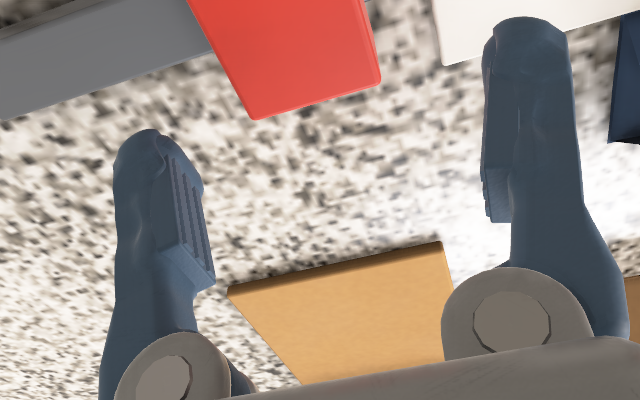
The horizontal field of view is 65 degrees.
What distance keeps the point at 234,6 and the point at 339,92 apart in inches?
1.42

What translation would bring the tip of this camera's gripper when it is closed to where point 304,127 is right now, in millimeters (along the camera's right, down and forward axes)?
(-8, -8, 79)

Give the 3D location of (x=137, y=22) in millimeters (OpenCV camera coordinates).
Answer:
(-56, -54, 153)

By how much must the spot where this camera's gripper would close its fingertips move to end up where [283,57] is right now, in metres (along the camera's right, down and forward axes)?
(-0.011, -0.016, 0.010)

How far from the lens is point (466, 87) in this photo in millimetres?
189

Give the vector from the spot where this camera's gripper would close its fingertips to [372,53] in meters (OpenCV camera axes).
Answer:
(0.012, -0.018, 0.011)

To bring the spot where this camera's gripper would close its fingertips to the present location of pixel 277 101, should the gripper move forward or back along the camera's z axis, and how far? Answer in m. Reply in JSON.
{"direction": "forward", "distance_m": 0.020}

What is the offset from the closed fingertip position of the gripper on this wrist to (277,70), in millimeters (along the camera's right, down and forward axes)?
(-13, -14, 13)

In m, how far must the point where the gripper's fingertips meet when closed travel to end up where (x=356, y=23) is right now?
0.025

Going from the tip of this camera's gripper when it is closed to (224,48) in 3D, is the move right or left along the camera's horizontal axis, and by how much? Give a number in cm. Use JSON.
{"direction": "left", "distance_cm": 2.6}

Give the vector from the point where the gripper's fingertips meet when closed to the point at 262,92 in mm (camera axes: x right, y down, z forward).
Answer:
(-18, -9, 18)

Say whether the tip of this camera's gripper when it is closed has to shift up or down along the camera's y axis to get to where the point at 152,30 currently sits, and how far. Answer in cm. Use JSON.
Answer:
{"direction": "up", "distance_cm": 3.2}

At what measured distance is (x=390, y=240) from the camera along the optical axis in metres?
0.254

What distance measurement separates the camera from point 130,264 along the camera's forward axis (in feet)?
0.318

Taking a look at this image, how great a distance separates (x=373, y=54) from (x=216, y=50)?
41 millimetres

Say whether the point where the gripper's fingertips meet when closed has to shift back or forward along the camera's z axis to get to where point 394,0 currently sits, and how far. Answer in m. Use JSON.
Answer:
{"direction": "forward", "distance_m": 0.043}

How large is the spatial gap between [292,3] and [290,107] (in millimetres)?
30

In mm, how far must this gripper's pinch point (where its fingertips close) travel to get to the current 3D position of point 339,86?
20

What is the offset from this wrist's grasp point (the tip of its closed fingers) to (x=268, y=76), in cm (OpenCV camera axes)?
(-1.6, -1.2, 1.4)

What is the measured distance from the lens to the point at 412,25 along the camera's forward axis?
170 mm
